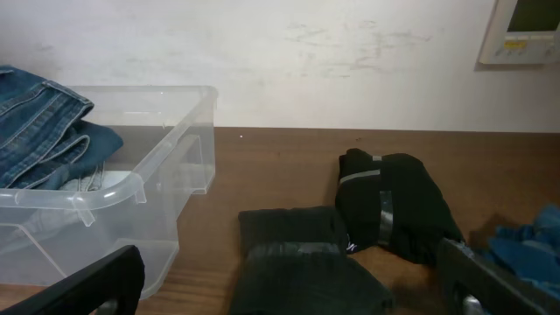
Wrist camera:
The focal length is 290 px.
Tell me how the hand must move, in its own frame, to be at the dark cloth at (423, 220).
15.1cm to the right; 11.2cm down; 17.0cm forward

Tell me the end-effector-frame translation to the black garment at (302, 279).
2.1cm to the right; 12.7cm down; 10.6cm forward

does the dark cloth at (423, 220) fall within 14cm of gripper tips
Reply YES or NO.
NO

